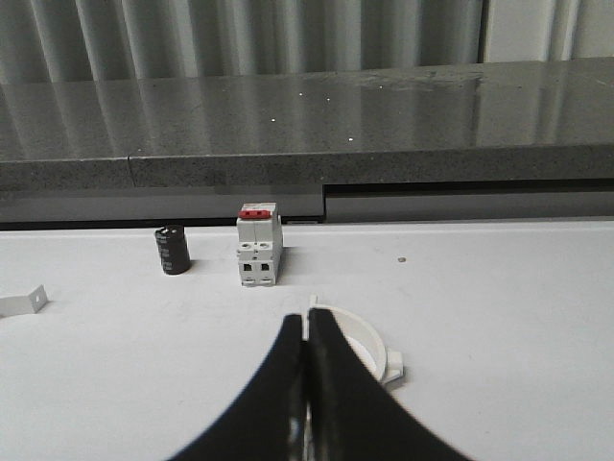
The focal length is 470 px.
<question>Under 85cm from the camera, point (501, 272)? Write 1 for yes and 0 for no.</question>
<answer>1</answer>
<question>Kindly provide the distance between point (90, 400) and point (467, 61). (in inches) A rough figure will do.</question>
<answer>39in</answer>
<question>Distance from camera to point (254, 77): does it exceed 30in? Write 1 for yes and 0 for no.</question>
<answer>1</answer>
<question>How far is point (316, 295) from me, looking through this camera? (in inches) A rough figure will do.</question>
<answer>18in</answer>
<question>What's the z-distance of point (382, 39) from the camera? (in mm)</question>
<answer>1058mm</answer>
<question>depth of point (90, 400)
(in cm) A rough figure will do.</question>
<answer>35cm</answer>
